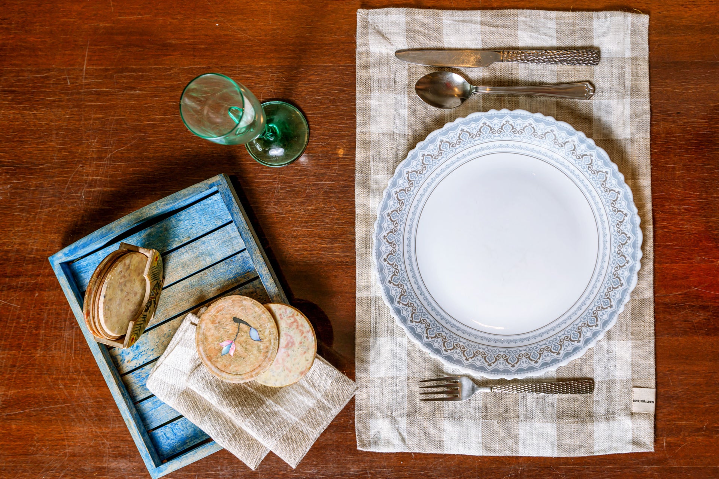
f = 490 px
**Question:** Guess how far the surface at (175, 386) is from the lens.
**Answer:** Around 506 millimeters.

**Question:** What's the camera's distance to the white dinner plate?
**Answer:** That's 516 millimeters.

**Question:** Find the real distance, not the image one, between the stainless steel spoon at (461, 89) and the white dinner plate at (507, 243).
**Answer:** It comes to 171 millimeters.

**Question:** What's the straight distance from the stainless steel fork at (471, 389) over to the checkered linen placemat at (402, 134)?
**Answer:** Best guess: 282 millimeters.

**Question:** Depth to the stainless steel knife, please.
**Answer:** I'd say 521 millimeters.

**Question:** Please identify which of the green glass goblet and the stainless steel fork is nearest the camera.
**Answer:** Pretty sure it's the green glass goblet.

